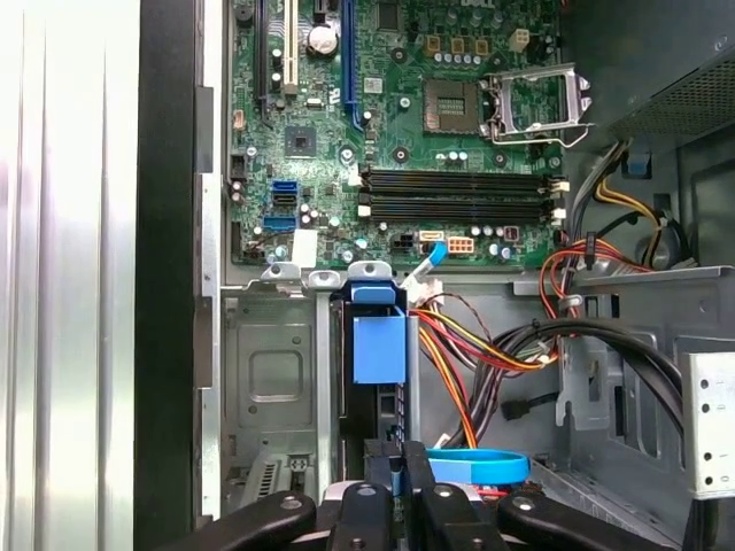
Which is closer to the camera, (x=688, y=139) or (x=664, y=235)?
(x=688, y=139)

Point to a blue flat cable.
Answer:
(477, 467)

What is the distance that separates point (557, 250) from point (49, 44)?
388mm

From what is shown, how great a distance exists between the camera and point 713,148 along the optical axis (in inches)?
13.19

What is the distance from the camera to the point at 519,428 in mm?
344

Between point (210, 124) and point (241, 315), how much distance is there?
0.596ft

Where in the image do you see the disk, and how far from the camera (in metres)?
[379, 347], 0.177 metres

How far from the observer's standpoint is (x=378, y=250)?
32.3 centimetres

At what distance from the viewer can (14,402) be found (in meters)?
0.305

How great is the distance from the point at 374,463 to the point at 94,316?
26.0 cm

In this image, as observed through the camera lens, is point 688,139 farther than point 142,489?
Yes

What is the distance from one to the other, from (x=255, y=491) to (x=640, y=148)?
368mm

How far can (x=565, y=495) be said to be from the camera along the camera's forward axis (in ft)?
0.925

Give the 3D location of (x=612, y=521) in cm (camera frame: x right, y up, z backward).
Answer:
(13.1, -12.8, -23.9)

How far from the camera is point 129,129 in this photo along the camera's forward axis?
32.4cm

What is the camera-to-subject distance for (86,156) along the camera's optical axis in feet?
1.046

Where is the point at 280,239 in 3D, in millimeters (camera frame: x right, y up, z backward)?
(-60, 29, -313)

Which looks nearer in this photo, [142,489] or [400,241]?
[142,489]

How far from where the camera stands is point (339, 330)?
0.181 metres
